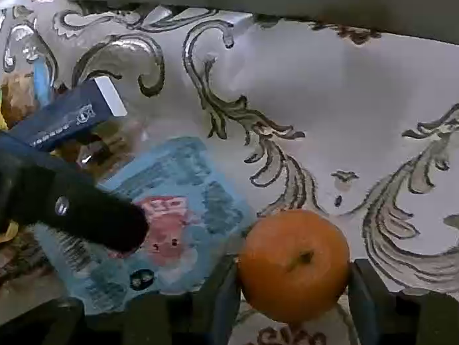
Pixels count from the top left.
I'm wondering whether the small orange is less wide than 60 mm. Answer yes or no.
Yes

